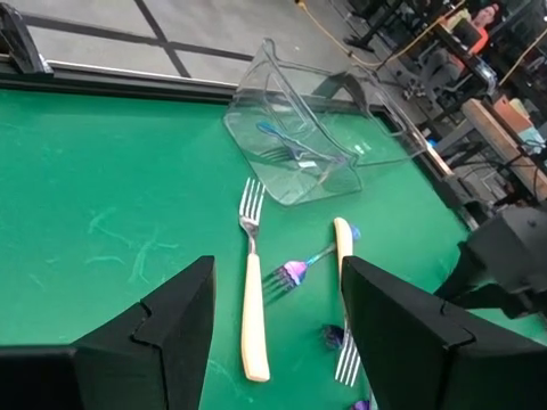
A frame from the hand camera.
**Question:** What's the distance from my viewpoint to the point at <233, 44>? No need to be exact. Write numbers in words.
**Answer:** two hundred forty-eight centimetres

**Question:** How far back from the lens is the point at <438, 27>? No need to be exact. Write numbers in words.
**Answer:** three hundred eighty centimetres

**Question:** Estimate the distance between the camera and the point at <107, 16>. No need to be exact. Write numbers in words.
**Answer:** one hundred eighty-three centimetres

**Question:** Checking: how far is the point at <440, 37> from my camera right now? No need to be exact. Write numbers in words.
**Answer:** three hundred eighty-two centimetres

